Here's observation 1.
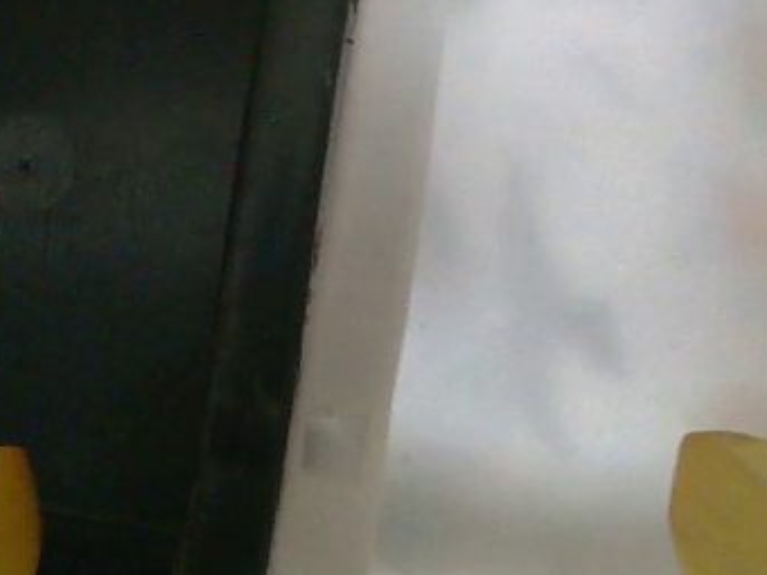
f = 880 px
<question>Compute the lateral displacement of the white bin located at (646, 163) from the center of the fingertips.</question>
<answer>6.2 centimeters to the right</answer>
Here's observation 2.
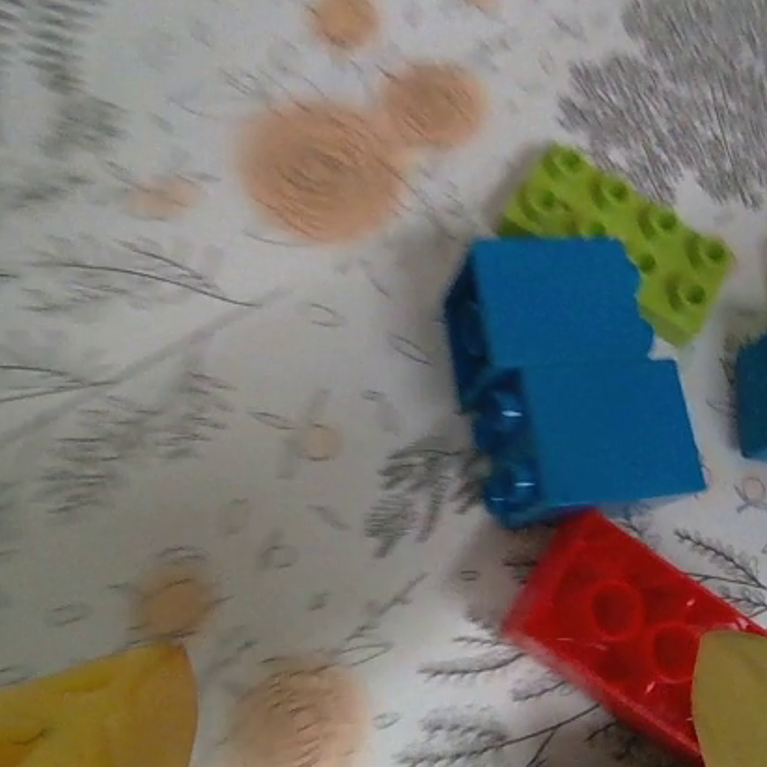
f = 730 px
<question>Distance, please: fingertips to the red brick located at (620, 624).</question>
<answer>Approximately 7.6 centimeters</answer>
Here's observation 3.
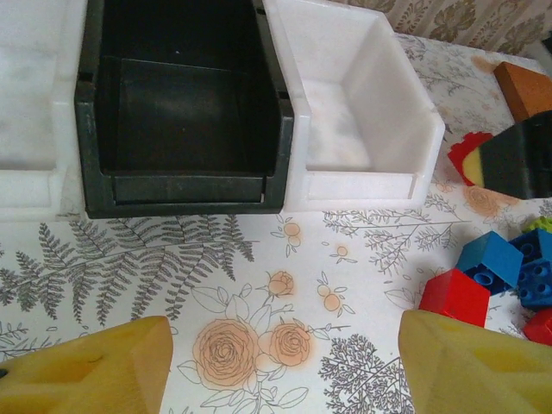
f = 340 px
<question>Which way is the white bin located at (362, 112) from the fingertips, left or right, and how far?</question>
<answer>8.2 centimeters to the right</answer>
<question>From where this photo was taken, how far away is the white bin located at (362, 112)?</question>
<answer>Approximately 34.2 centimeters</answer>
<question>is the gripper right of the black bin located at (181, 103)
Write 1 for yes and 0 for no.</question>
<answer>1</answer>
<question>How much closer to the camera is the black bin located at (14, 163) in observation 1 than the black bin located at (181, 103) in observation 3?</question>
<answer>10.7 centimeters</answer>
